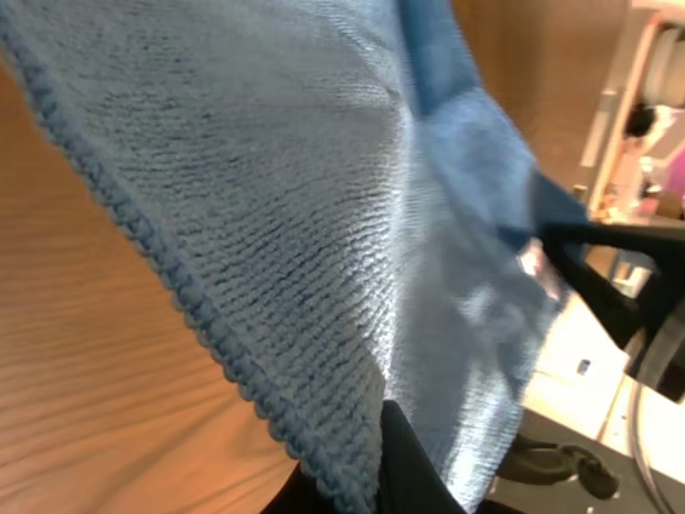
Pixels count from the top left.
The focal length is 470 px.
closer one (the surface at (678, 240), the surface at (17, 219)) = The surface at (17, 219)
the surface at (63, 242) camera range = 0.17 meters
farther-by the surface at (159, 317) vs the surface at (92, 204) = 0.04 meters
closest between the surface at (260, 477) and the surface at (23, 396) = The surface at (23, 396)
